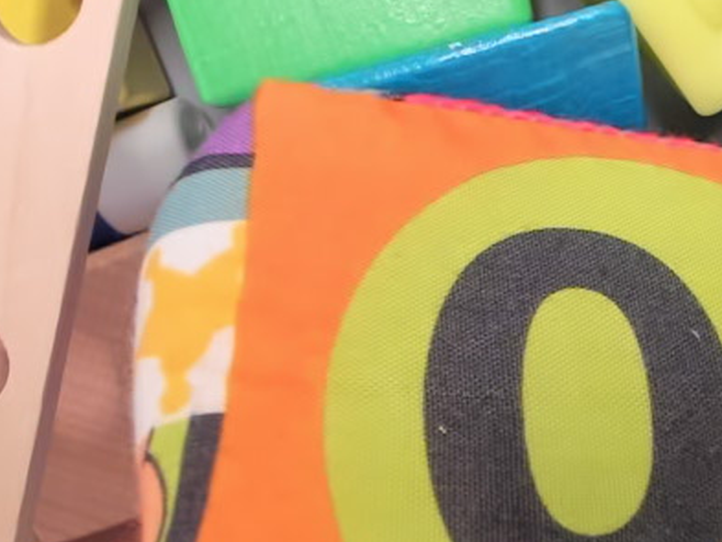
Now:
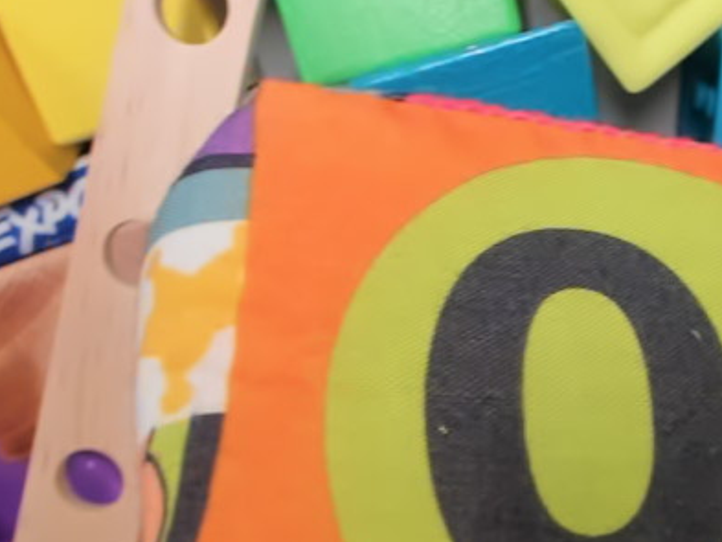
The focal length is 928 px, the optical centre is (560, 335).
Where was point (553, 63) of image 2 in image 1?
[583, 70]
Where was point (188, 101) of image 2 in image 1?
[23, 128]
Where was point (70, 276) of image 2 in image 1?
out of view
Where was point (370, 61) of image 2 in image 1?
[302, 67]
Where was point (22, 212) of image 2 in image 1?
out of view
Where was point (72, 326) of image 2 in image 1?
out of view
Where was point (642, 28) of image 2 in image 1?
[721, 16]
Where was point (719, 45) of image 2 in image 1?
out of view
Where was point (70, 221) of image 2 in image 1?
out of view
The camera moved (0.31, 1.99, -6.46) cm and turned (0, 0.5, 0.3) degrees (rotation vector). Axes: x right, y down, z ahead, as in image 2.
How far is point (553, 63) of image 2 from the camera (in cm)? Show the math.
Match in image 1: (583, 70)
Lens distortion: small
With the camera's turn undone = (583, 70) rotated by (0, -0.5, -0.3) degrees = (574, 70)
Parallax in x = 574 - 553 = 21 px
Pixels from centre = 574 - 560 = 14 px
Depth = (focal length × move right - pixels from centre × move ahead) / parallax = (928 × 0.31 - 14 × (-6.46)) / 21 = (287.68 - (-90.44)) / 21 = 378.12 / 21 = 18.0 cm
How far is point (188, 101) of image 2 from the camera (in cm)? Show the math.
Match in image 1: (23, 128)
Lens distortion: small
With the camera's turn undone = (23, 128) rotated by (0, -0.5, -0.3) degrees = (11, 130)
Parallax in x = 11 - 188 = -177 px
Pixels from centre = 11 - 560 = -549 px
Depth = (focal length × move right - pixels from centre × move ahead) / parallax = (928 × 0.31 - (-549) × (-6.46)) / (-177) = (287.68 - 3546.54) / (-177) = -3258.86 / (-177) = 18.4 cm
